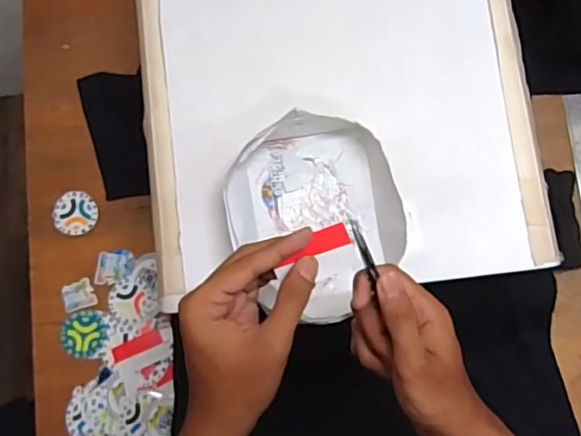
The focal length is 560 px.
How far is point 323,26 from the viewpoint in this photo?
0.601 m

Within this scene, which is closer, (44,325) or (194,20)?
(194,20)

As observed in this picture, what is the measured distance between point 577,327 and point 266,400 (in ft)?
1.621

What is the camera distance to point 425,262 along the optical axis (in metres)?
0.546

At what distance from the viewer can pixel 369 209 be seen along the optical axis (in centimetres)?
55.9

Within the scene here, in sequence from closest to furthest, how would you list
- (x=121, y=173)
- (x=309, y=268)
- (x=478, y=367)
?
(x=309, y=268) < (x=478, y=367) < (x=121, y=173)

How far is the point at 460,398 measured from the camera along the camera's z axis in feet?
1.252

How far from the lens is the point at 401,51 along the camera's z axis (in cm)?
58.6

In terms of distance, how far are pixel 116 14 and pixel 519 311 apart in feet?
2.226

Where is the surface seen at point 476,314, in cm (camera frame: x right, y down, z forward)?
(22.8, 11.8, 68.0)

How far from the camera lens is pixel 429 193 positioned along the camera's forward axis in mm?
559

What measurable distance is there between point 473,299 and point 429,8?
0.343m

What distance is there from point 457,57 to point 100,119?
0.472 metres

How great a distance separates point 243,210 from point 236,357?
7.59 inches

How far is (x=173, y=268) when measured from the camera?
1.864 feet

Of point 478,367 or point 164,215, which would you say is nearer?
point 164,215

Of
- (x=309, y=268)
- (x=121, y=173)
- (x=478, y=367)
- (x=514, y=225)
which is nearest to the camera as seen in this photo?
(x=309, y=268)

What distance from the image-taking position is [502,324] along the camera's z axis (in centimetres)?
67.6

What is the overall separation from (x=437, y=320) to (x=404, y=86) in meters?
0.281

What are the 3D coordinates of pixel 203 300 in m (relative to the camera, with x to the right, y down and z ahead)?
(-0.057, 0.054, 0.374)

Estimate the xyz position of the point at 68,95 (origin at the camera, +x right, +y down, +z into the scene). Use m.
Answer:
(-0.299, -0.166, 0.768)

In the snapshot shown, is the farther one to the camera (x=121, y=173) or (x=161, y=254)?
(x=121, y=173)

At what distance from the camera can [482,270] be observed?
0.547 m
